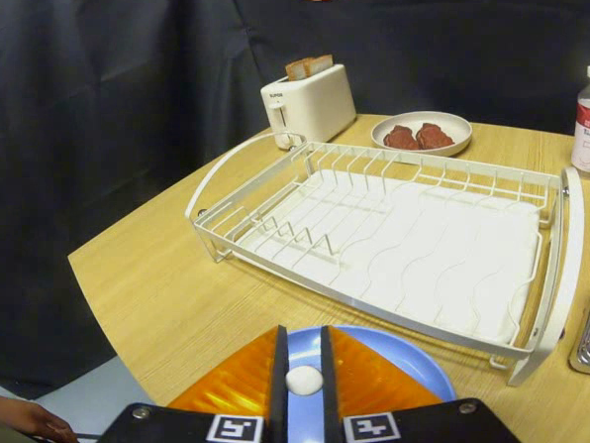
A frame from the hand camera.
### What's the camera depth reading for the white toaster at x=309, y=103 (mm)?
557 millimeters

### Looking at this photo, is the spot at pixel x=522, y=24 or the blue plate at x=400, y=357 farther from where the picture was taken?
the spot at pixel x=522, y=24

### Estimate how far from the lens the spot at pixel x=207, y=32 is. I need it in mm.
848 millimeters

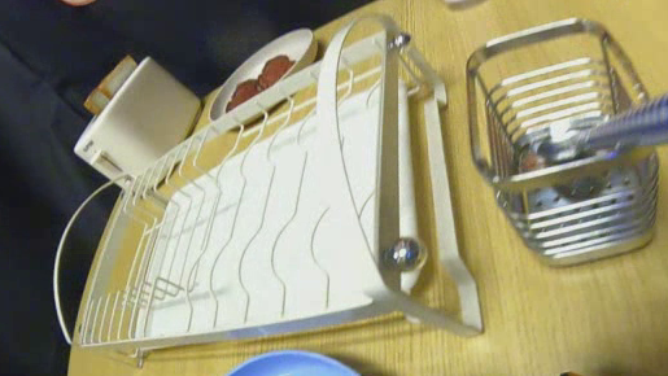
### What's the camera depth reading for the small cream box at x=140, y=117 (mm)?
602 millimeters

### Looking at this photo, is the small dish at x=260, y=74 or the spot at pixel x=369, y=55 farther from where the picture was taken?
the small dish at x=260, y=74

### Estimate how far from the lens the spot at pixel x=157, y=236 is. I need it in mm.
503 millimeters

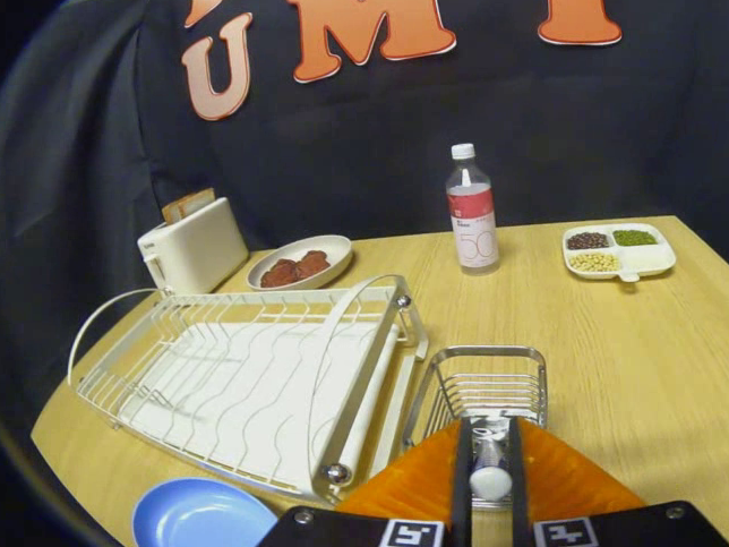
### What's the camera depth reading for the spot at pixel x=299, y=279 (mm)?
585 millimeters

### Looking at this photo, is the white toaster at x=191, y=244 or the table at x=714, y=393 farther from where the picture was taken?
the white toaster

### Estimate how far from the lens the spot at pixel x=189, y=416 is. I need it in mm.
342 millimeters

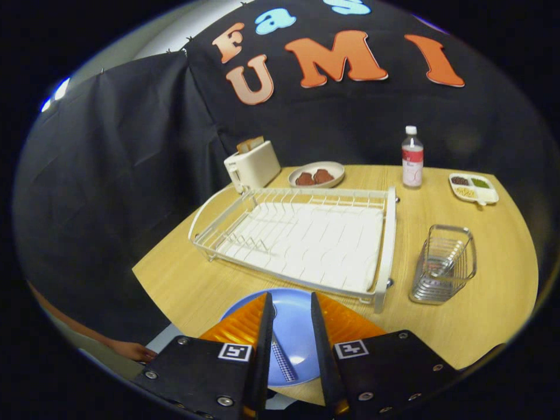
### What's the camera depth reading for the spoon at x=280, y=360 (mm)?
171 millimeters

### Looking at this photo, is the white dish rack at x=299, y=239 or the white toaster at x=253, y=164 farther from where the picture was taken?
the white toaster

### Estimate how far from the lens the shallow dish at x=317, y=173 is. I need it in mm.
627 millimeters

